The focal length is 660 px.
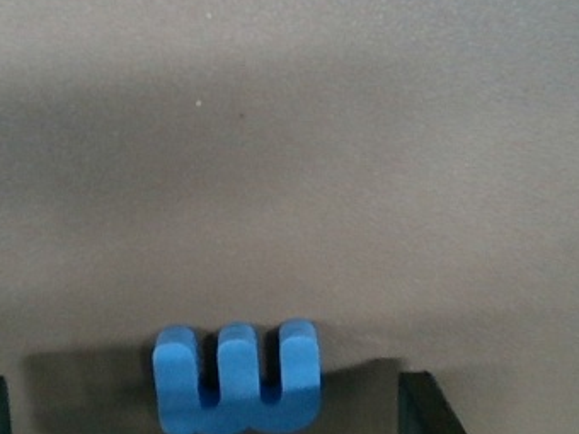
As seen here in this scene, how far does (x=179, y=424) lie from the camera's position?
148 millimetres

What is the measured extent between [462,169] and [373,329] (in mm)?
41

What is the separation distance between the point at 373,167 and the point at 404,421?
0.181ft

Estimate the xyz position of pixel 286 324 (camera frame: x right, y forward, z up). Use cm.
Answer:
(-0.1, 15.0, -2.3)

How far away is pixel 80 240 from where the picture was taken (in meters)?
0.144

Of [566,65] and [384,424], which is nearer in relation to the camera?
[566,65]

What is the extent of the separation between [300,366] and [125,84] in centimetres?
7.1

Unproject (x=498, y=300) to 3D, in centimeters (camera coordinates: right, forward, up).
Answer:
(4.6, 15.2, -1.8)

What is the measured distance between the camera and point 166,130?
0.136 meters

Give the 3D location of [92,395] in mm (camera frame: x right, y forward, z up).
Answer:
(-46, 156, -41)

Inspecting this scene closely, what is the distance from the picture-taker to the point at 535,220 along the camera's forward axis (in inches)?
5.77

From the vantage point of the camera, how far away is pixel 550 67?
13.6cm

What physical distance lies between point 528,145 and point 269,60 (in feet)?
0.189

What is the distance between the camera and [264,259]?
5.78 inches

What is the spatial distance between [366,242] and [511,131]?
1.51 inches

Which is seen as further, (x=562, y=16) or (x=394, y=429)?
(x=394, y=429)

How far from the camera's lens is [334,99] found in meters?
0.136

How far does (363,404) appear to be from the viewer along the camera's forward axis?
0.160m

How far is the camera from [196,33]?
0.428ft

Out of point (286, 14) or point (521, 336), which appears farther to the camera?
point (521, 336)
